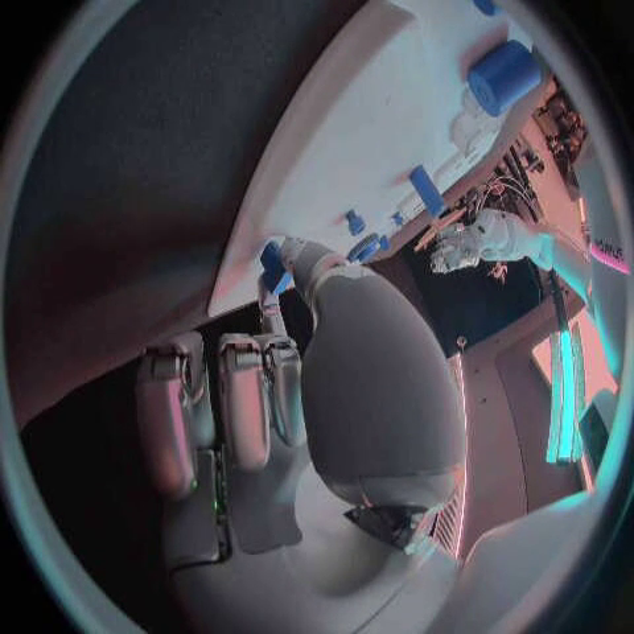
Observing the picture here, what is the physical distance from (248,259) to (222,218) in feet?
0.139

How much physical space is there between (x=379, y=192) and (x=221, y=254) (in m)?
0.130

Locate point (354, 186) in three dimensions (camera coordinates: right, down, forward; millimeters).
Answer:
(28, -68, 103)

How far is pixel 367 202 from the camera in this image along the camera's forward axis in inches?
5.26

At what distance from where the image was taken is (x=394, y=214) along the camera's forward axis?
24.4 cm

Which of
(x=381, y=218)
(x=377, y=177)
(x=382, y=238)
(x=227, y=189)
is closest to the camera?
(x=227, y=189)

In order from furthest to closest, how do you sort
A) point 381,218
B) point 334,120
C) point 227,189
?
point 381,218 > point 227,189 > point 334,120

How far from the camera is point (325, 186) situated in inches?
3.49

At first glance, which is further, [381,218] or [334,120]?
[381,218]

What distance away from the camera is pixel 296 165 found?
6.6 cm

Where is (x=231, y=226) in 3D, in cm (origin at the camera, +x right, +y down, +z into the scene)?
(-5.0, -4.4, 9.8)

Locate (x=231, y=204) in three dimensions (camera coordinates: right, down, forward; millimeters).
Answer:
(-44, -49, 84)

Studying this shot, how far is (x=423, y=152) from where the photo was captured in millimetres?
103

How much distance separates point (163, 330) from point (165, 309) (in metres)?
0.034

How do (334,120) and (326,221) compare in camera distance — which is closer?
(334,120)

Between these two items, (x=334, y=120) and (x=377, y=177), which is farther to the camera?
(x=377, y=177)

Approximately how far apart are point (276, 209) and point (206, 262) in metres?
0.061

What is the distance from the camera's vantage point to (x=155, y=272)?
8.1cm

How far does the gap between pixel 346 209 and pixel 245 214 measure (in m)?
0.075

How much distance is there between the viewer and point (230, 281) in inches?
5.50

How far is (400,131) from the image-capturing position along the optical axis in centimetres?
7.3

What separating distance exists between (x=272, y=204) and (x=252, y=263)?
0.067 metres

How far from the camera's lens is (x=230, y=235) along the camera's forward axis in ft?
0.333
